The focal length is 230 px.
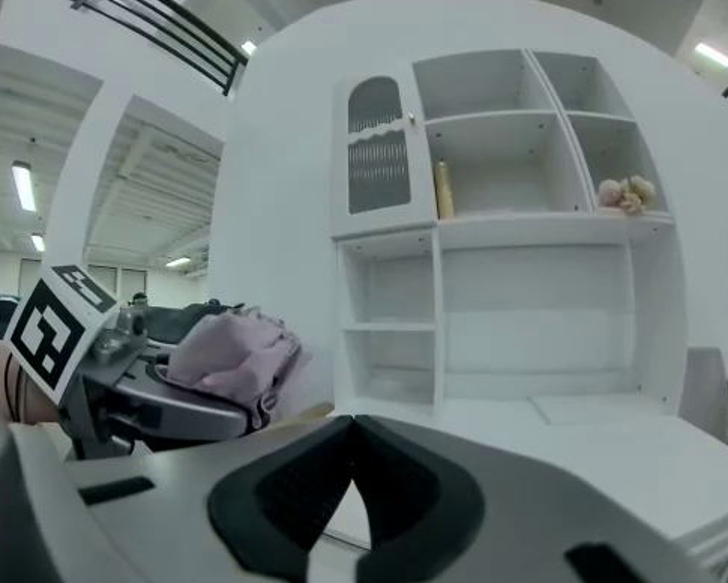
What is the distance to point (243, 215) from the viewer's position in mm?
1204

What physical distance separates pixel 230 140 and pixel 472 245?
1823mm

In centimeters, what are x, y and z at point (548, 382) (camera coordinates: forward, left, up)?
(58.7, -59.8, -27.9)

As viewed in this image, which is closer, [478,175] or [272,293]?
[478,175]

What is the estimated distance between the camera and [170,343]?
518 millimetres

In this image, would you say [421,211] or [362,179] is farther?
[362,179]

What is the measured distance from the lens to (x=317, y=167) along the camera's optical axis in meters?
1.001

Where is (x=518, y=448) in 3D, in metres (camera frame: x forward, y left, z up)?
(0.358, -0.325, -0.315)

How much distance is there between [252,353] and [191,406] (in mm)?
56

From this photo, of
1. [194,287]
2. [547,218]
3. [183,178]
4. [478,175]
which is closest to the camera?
[547,218]

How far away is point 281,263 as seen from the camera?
1.045 meters

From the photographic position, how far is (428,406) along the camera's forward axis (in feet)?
1.988

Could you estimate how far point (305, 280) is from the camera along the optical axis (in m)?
0.978

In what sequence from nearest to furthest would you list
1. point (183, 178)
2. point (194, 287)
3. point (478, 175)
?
point (478, 175) < point (183, 178) < point (194, 287)

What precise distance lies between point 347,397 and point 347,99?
989mm

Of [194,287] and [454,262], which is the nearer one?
[454,262]

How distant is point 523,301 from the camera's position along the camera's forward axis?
0.653 metres

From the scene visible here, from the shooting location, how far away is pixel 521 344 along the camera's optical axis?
0.641 meters

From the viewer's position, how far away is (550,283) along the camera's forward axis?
624 millimetres

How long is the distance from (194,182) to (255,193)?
1768 millimetres

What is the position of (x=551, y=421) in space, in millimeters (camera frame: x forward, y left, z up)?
(428, -478, -314)

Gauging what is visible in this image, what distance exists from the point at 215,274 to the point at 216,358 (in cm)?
144.3

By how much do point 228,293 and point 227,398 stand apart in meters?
1.279
